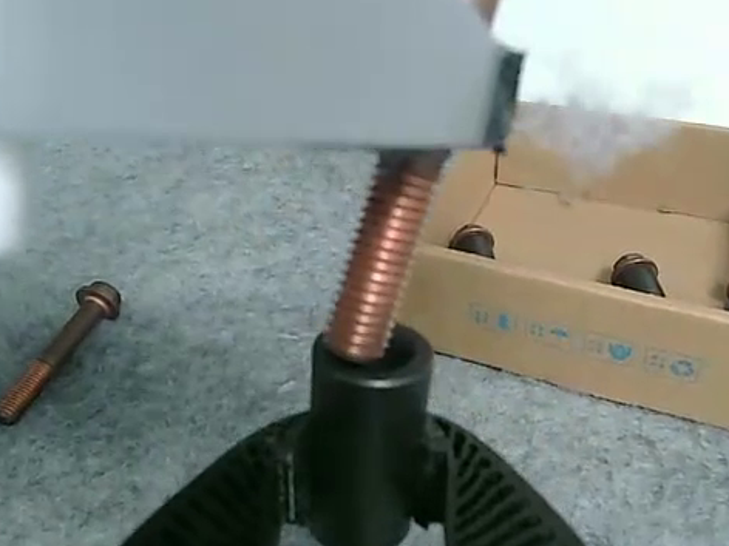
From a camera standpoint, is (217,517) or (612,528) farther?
(612,528)

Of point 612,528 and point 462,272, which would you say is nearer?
point 612,528

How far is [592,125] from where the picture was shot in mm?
363

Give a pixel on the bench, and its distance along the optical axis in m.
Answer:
(124, 219), 0.395 m

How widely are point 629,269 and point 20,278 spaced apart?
0.289m

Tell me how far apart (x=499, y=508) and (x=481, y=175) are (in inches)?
11.38

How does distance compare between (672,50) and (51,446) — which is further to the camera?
(672,50)

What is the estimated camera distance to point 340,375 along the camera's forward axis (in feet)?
0.338

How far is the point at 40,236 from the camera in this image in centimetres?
38.2

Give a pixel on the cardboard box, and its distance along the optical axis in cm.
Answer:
(618, 352), 25.1 cm

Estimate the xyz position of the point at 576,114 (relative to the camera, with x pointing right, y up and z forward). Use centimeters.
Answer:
(11.1, 8.3, 36.3)

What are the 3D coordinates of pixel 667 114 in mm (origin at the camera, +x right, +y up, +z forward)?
(188, 98, 428)

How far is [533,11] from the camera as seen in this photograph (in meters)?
0.433

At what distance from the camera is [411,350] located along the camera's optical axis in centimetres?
10.9

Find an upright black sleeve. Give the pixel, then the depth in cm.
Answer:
[371, 421], 10.4 cm

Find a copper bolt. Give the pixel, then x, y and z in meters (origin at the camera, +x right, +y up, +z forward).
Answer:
(385, 249), at (0.003, 0.003, 0.102)

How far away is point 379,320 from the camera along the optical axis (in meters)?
0.101

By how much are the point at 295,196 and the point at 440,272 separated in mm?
165

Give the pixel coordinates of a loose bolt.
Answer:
(54, 352)

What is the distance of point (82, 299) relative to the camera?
1.051ft

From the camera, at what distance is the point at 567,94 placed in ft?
1.481

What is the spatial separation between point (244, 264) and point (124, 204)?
100mm
